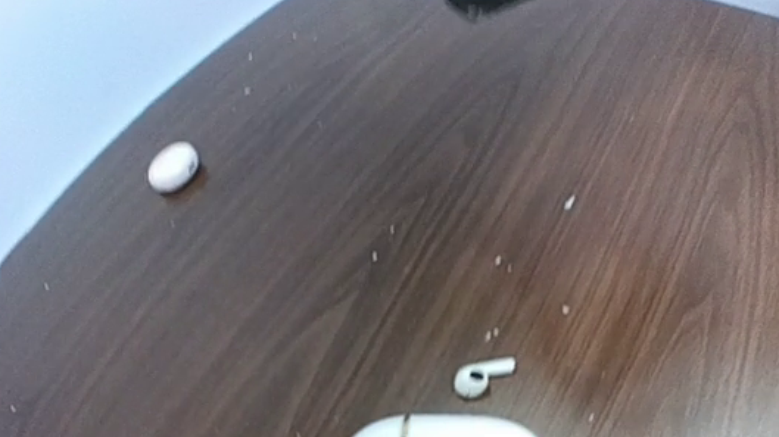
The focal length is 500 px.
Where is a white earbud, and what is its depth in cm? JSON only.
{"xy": [473, 377], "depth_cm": 23.5}
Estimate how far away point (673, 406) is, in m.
0.215
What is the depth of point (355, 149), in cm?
36.7
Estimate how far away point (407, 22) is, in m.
0.485
